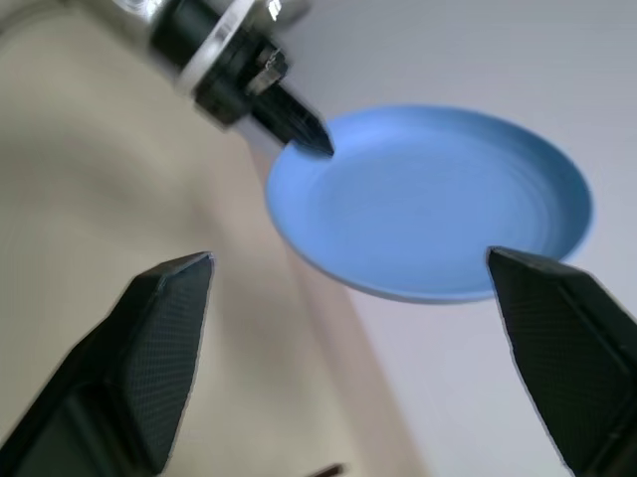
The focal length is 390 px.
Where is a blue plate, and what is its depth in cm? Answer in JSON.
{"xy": [438, 199], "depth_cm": 24.7}
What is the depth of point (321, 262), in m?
0.21
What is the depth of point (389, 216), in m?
0.25
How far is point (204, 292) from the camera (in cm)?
9.6
